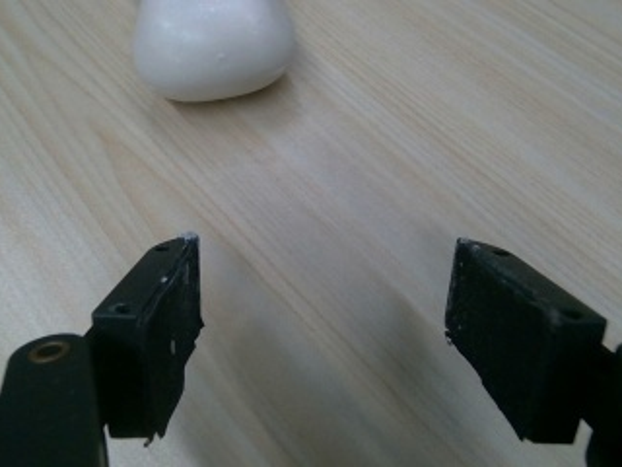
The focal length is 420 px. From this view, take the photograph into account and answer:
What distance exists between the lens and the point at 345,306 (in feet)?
0.411

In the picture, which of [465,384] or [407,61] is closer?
[465,384]

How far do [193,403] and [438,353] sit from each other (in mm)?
70

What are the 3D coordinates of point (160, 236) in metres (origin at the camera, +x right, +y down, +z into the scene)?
(-0.047, 0.001, 0.129)

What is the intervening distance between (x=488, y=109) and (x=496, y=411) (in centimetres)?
9.8

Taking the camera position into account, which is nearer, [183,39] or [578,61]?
[183,39]

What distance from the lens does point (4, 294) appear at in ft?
0.396

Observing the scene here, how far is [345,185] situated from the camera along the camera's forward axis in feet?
0.452

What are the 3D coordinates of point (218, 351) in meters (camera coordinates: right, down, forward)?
(-0.027, 0.034, 0.119)

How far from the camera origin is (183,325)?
3.20 inches

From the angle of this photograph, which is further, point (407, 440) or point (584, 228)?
point (584, 228)

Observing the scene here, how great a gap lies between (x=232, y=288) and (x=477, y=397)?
0.246 ft

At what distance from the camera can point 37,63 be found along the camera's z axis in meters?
0.149

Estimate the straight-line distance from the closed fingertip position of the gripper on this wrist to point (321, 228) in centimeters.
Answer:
2.2

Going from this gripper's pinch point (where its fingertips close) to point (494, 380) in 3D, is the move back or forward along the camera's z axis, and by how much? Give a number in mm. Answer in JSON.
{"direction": "back", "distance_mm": 31}

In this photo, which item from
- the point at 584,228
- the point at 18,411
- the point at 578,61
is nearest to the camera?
the point at 18,411

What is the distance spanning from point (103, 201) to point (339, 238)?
76 mm

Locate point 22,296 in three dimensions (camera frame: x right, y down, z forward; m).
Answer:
(-0.087, 0.019, 0.121)

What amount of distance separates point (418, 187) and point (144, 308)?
0.100m

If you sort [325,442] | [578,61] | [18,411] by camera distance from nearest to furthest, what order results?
[18,411] → [325,442] → [578,61]

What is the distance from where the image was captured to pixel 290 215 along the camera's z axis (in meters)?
0.134

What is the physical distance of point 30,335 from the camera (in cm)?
11.8

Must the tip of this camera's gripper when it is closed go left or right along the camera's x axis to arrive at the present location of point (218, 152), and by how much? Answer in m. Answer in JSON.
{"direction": "left", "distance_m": 0.032}

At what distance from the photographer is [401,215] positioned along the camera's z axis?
13.6 cm

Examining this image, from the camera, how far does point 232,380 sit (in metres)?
0.117

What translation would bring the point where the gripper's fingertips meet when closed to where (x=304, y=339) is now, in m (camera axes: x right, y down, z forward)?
(-0.003, 0.024, 0.009)

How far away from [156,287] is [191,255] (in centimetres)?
1.7
